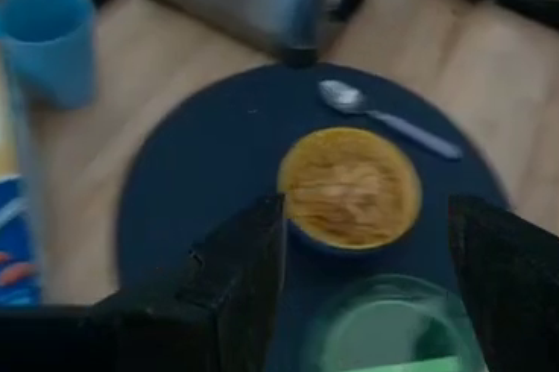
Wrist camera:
<question>Were this image turned on its side counterclockwise, would the spoon at (345, 97) be shown below or above the blue cup at (44, 12)?</question>
<answer>above</answer>
<question>To put a marker next to the spoon at (345, 97) on the side nearest the blue cup at (44, 12), should it go on the left or right of the spoon at (345, 97) in the photo?</question>
<answer>left</answer>
<question>Which of the spoon at (345, 97) or the blue cup at (44, 12) has the larger y coordinate if y increases upward in the image?</question>
<answer>the blue cup</answer>
